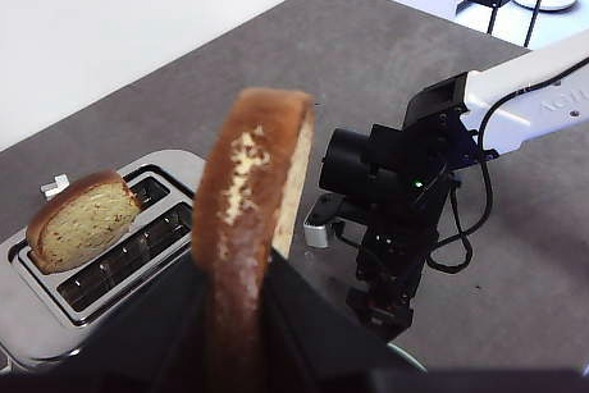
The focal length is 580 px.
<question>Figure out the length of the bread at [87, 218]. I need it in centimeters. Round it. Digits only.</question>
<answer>11</answer>
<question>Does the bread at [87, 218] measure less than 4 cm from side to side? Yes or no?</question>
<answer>no</answer>
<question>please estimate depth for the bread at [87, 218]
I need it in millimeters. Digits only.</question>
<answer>534</answer>
